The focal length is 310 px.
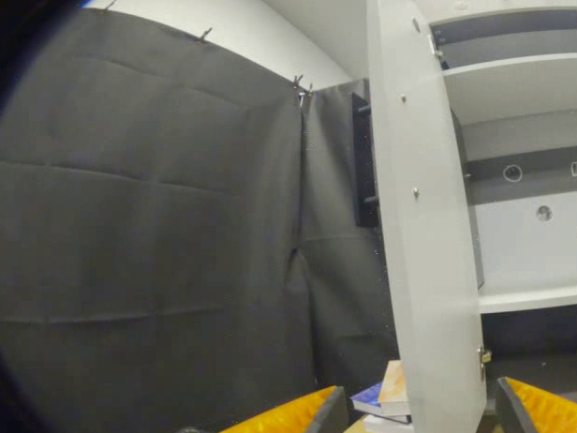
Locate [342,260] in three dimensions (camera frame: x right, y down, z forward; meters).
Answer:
(0.200, 0.186, 1.107)

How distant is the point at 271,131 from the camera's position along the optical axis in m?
1.251

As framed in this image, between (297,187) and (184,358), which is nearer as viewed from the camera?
(184,358)

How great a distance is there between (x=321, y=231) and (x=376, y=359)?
598 mm

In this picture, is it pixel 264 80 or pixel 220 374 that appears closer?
pixel 220 374

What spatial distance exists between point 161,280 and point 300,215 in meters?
0.641

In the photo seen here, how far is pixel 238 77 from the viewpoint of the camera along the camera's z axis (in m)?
1.196

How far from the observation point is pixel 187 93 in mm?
1016

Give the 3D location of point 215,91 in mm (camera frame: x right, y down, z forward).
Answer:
(-340, -553, 1104)

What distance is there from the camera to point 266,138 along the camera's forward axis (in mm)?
1225

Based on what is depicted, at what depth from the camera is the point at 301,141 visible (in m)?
1.357

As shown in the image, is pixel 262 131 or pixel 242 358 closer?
pixel 242 358

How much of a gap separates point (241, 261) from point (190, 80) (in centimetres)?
79.8

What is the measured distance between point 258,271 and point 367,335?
1.571 ft

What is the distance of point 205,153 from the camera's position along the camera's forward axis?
1.031 metres

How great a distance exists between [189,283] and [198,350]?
0.226m

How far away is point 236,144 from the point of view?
1.124 m

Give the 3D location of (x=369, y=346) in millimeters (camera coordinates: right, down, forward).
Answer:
(270, 550, 993)

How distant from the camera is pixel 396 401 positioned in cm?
49.7

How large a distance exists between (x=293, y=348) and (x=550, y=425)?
41.78 inches

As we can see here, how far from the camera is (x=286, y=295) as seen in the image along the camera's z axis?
107.2cm
